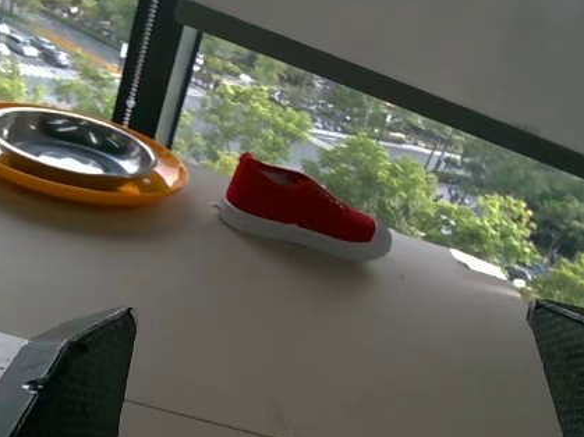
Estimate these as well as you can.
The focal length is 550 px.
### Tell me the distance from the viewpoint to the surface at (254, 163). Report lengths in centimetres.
About 52.6 cm from the camera.

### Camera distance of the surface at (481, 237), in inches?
40.1 in or so.

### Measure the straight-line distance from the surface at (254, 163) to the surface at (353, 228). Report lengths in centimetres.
Somewhere around 11.3 cm.

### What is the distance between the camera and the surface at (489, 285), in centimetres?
It's roughly 57.5 cm from the lens.

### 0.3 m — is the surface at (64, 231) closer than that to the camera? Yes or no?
no

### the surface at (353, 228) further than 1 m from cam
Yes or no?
no

